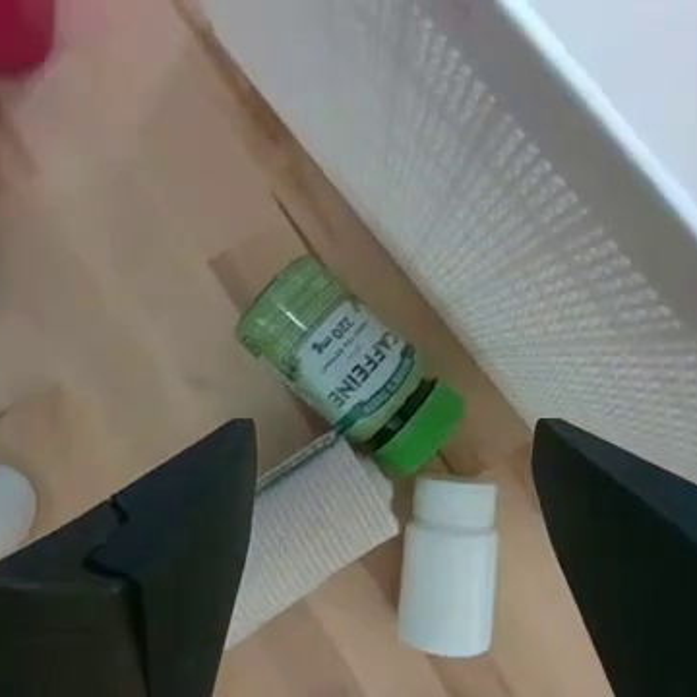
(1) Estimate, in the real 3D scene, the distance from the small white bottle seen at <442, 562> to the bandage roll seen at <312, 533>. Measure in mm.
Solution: Approx. 57 mm
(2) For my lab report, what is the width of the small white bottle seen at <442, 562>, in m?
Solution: Approx. 0.040 m
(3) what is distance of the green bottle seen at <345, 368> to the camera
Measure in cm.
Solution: Approx. 25.6 cm
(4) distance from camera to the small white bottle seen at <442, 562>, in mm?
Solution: Approx. 269 mm
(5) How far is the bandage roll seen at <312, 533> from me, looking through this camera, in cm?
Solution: Approx. 26.2 cm
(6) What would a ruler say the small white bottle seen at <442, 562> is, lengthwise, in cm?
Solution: Approx. 7.4 cm
